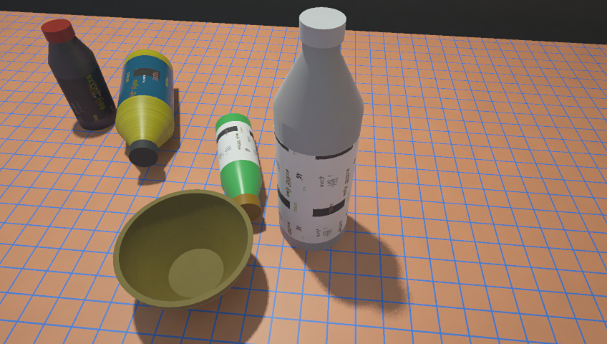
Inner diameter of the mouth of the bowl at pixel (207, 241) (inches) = 4.2 inches
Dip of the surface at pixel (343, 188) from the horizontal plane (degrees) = 90 deg
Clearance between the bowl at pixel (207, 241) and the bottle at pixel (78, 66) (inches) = 8.0 inches
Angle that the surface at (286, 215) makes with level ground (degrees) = 90 deg
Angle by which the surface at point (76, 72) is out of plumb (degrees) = 0 deg
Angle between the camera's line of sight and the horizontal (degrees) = 47 deg
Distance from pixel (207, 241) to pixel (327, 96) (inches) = 7.8 inches
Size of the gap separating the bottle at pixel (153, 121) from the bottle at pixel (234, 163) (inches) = 1.9 inches
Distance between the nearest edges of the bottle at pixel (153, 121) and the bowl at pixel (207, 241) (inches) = 3.4 inches
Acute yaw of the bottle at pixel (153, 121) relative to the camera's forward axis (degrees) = 14 deg
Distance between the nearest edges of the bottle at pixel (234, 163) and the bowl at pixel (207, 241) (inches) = 0.5 inches
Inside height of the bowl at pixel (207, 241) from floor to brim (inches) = 2.0 inches
